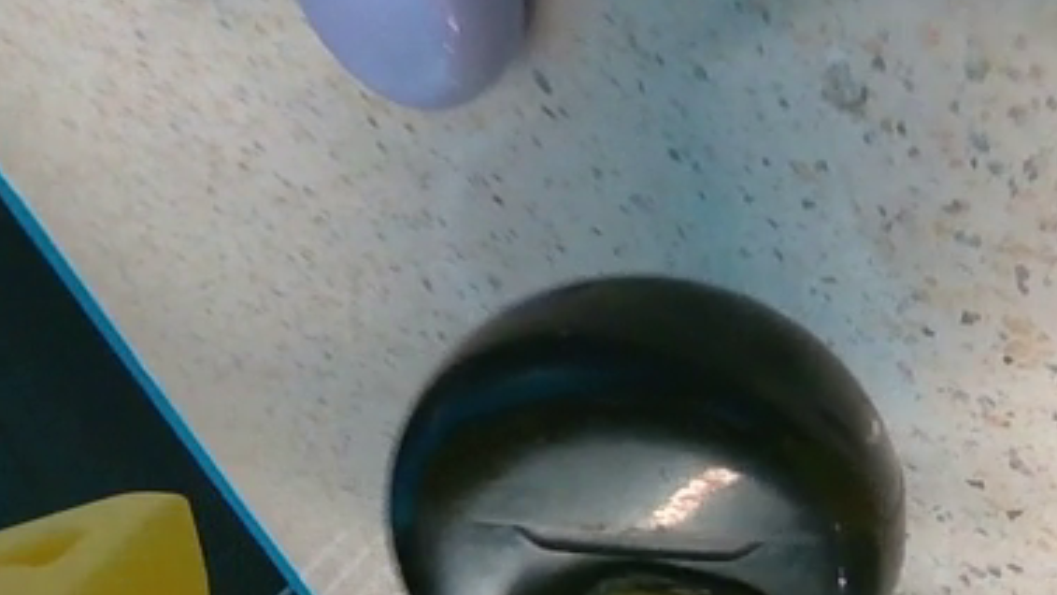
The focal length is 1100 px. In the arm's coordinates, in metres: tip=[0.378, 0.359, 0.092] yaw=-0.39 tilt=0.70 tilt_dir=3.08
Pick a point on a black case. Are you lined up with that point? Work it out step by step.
Black case: at (643, 481)
Going straight down, the gripper lands at: (639, 542)
Error right in the picture: about -0.001 m
Error up in the picture: about 0.005 m
Picture right, in the arm's axes = (cos(yaw), sin(yaw)) = (cos(-0.39), sin(-0.39)) = (0.925, -0.380)
Picture up, in the arm's axes = (-sin(yaw), cos(yaw)) = (0.380, 0.925)
Move = error right * picture right + error up * picture up = -0.001 * (0.925, -0.380) + 0.005 * (0.380, 0.925) = (0.001, 0.005) m
Goal = tip + move = (0.378, 0.359) + (0.001, 0.005) = (0.379, 0.364) m
Distance to move = sqrt(0.001^2 + 0.005^2) = 0.005 m
Lined up (within 0.02 m)? 0.005 < 0.02, so yes
